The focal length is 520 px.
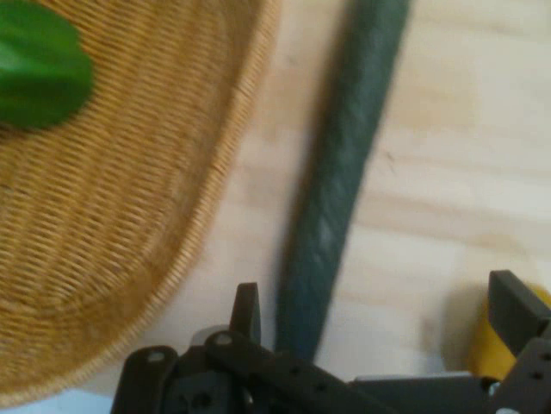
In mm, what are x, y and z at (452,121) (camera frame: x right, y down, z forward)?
(111, -54, 330)

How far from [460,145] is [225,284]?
0.563 feet

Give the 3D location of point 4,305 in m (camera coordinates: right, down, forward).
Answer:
(-0.176, 0.065, 0.341)

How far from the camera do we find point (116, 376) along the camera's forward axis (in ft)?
1.095

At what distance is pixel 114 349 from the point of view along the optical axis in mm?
289

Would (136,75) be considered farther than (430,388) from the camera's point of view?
Yes

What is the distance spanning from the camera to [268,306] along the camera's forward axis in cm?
32.7

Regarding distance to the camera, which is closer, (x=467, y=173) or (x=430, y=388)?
(x=430, y=388)

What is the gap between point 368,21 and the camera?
0.313 metres

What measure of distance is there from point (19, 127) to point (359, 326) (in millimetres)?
260

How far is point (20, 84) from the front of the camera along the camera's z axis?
1.013ft

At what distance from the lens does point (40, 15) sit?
323 mm

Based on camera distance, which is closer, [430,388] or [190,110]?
[430,388]

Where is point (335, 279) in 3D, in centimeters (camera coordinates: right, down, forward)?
(3.5, 4.3, 30.4)

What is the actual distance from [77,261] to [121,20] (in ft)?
0.547

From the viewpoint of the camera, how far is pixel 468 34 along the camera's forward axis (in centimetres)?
33.6

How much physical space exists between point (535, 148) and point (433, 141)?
0.061 meters

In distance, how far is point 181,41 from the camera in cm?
35.4

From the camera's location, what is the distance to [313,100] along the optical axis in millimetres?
342

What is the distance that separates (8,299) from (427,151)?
28.7 centimetres

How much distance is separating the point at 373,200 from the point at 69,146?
205 mm
